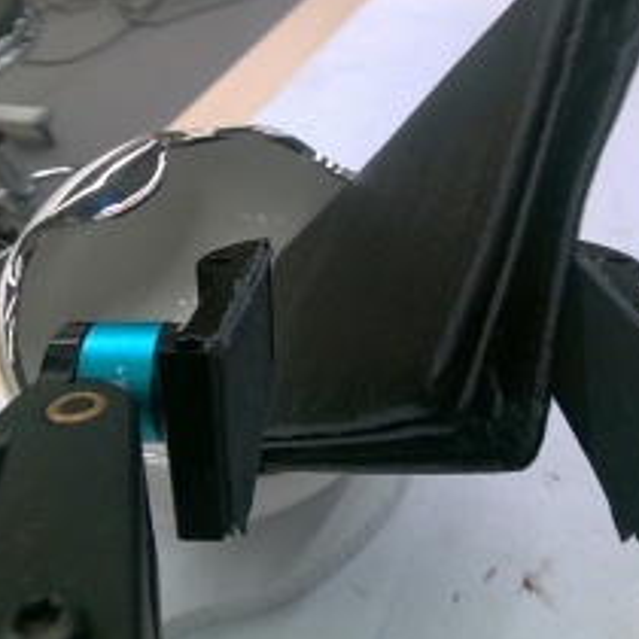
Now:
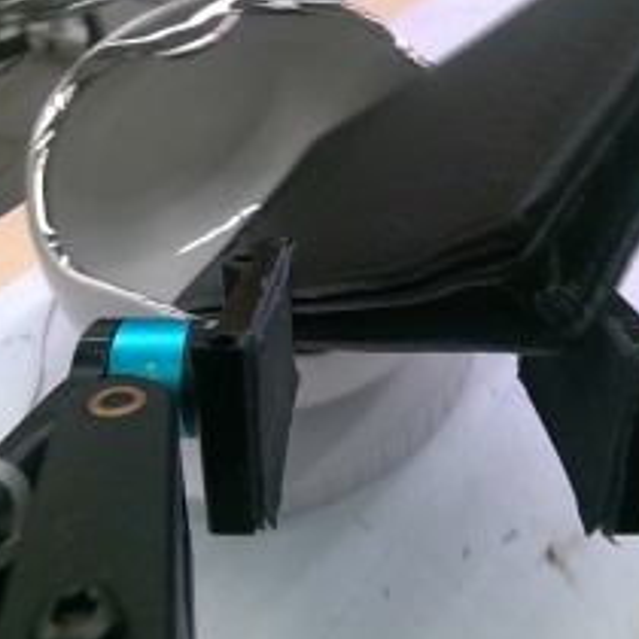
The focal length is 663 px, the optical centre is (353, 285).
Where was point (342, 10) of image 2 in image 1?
[257, 133]
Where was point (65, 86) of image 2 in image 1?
[15, 258]
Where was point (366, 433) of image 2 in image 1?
[347, 509]
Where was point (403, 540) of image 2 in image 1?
[399, 599]
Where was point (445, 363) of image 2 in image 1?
hidden
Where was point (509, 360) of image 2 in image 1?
hidden
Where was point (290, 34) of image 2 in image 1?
[211, 158]
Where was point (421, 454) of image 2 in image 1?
[398, 515]
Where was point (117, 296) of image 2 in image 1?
hidden
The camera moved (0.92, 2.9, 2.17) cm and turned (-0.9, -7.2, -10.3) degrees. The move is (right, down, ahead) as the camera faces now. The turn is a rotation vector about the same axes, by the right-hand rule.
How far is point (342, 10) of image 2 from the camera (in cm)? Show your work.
In image 1: (257, 133)
Lens distortion: small
With the camera's turn undone = (257, 133) rotated by (0.9, 7.2, 10.3) degrees = (370, 116)
Disparity in y = 116 - 10 = 106 px
Pixels from centre = 116 - 285 = -169 px
Depth = (focal length * move down - pixels from centre * move ahead) / disparity = (663 * 2.9 - (-169) * 2.17) / 106 = (1922.7 - (-366.73)) / 106 = 2289.43 / 106 = 21.6 cm
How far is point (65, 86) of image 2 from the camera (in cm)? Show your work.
In image 1: (15, 258)
Lens distortion: small
With the camera's turn undone = (15, 258) rotated by (0.9, 7.2, 10.3) degrees = (124, 200)
Disparity in y = 200 - 86 = 114 px
Pixels from centre = 200 - 285 = -85 px
Depth = (focal length * move down - pixels from centre * move ahead) / disparity = (663 * 2.9 - (-85) * 2.17) / 114 = (1922.7 - (-184.45)) / 114 = 2107.15 / 114 = 18.5 cm
